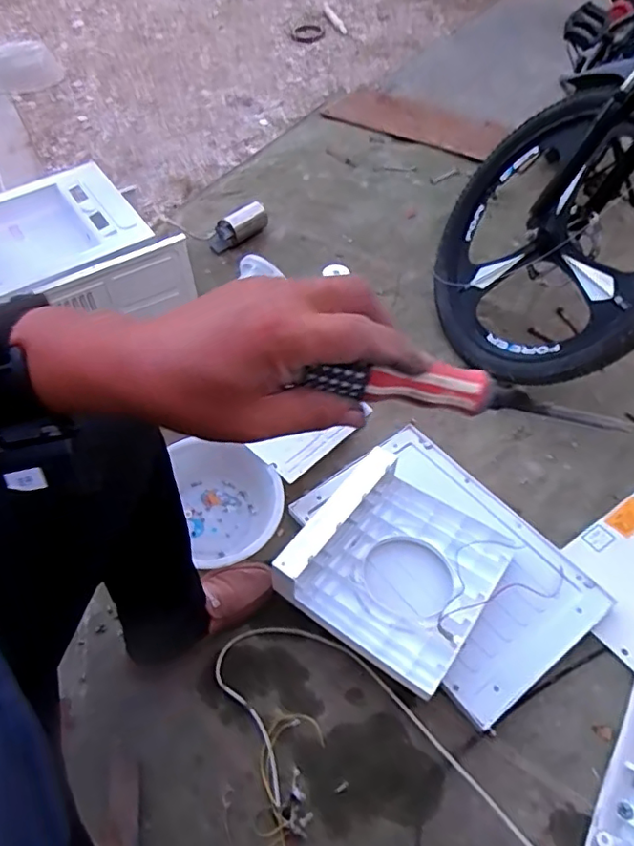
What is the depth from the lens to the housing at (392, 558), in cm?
88.3
